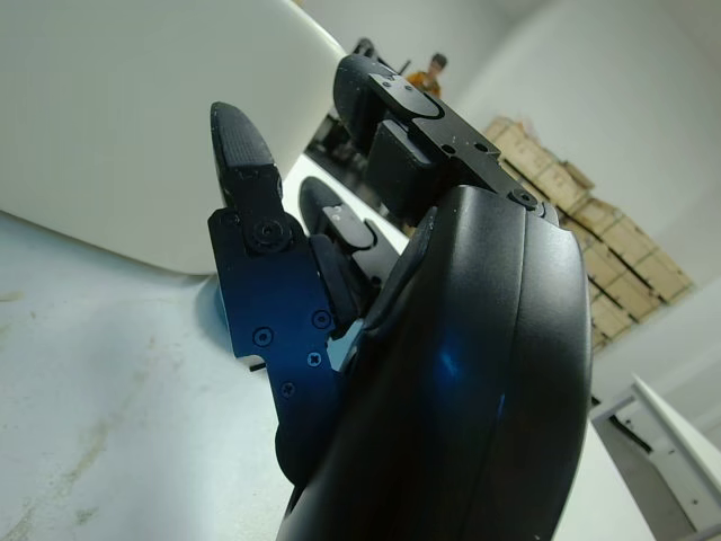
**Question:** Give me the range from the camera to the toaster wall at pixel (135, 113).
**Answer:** 15.4 centimetres.

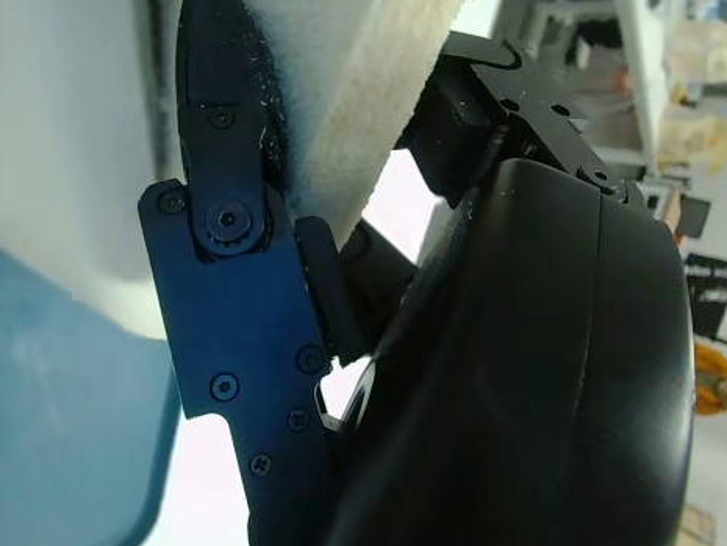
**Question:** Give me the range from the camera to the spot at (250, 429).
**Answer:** 7.0 centimetres.

